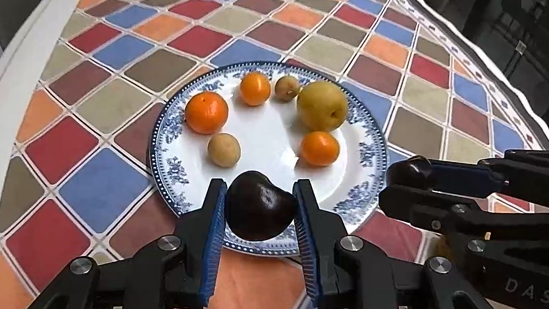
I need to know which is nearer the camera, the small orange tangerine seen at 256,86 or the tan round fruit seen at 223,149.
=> The tan round fruit.
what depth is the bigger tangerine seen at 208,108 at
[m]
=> 0.259 m.
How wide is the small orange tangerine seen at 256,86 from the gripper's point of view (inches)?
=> 1.2 in.
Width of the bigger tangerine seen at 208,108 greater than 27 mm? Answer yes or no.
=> Yes.
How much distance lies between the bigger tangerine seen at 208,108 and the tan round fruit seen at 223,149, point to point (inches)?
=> 1.7 in.
